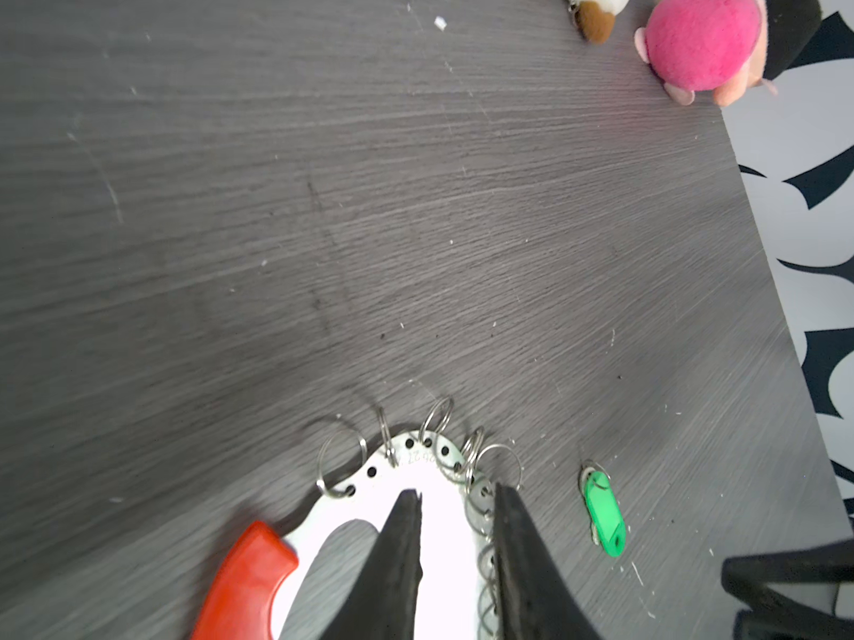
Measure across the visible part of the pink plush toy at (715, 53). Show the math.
True span ~ 12.2 cm
Endpoints: (639, 53), (766, 53)
Span in pixels = 766 - 639 = 127 px
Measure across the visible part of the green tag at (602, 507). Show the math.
True span ~ 5.1 cm
Endpoints: (591, 473), (619, 555)
Span in pixels = sqrt((619 - 591)**2 + (555 - 473)**2) = 87 px
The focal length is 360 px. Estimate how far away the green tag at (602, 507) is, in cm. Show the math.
Distance = focal length * true span / span in pixels = 360 * 5.1 / 87 = 21.1 cm
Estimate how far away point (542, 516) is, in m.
0.19
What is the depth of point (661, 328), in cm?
28.1
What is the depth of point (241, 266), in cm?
13.4
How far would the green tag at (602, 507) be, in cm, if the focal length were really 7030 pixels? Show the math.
Distance = focal length * true span / span in pixels = 7030 * 5.1 / 87 = 412.1 cm
